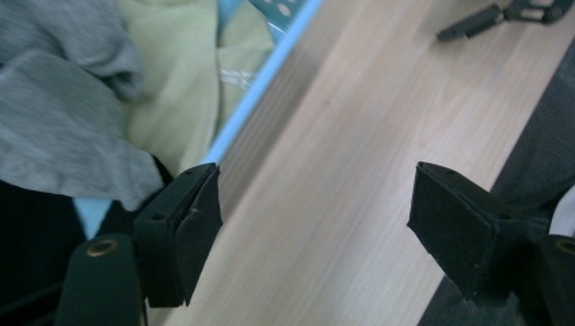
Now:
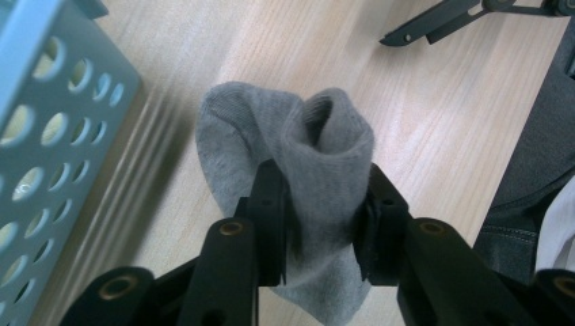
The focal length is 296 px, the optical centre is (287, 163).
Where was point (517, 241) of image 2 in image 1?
[532, 225]
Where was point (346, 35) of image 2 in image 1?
[413, 32]
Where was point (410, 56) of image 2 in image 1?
[454, 50]
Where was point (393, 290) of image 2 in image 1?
hidden
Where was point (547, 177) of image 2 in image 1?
[560, 175]
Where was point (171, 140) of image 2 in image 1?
[303, 78]
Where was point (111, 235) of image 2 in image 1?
[262, 128]
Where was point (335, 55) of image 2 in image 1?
[406, 43]
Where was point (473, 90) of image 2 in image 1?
[497, 78]
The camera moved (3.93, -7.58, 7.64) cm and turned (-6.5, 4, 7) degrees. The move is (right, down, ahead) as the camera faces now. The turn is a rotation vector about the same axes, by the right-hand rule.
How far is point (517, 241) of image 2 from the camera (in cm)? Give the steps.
Same point in image 1: (532, 225)
Lens distortion: small
Without the rotation = (532, 225) rotated by (6.5, -4, -7) degrees = (500, 161)
Disparity in y = 161 − 241 = -80 px
Pixels from centre = 161 − 163 = -2 px
Depth = (focal length × move down − pixels from centre × move ahead) / disparity = (296 × (-7.58) − (-2) × 7.64) / (-80) = (-2243.68 − (-15.28)) / (-80) = -2228.4 / (-80) = 27.9 cm
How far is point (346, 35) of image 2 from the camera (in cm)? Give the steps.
Same point in image 1: (413, 32)
Lens distortion: small
Without the rotation = (413, 32) rotated by (6.5, -4, -7) degrees = (377, -20)
Disparity in y = -20 − 35 = -55 px
Pixels from centre = -20 − 163 = -183 px
Depth = (focal length × move down − pixels from centre × move ahead) / disparity = (296 × (-7.58) − (-183) × 7.64) / (-55) = (-2243.68 − (-1398.12)) / (-55) = -845.56 / (-55) = 15.4 cm
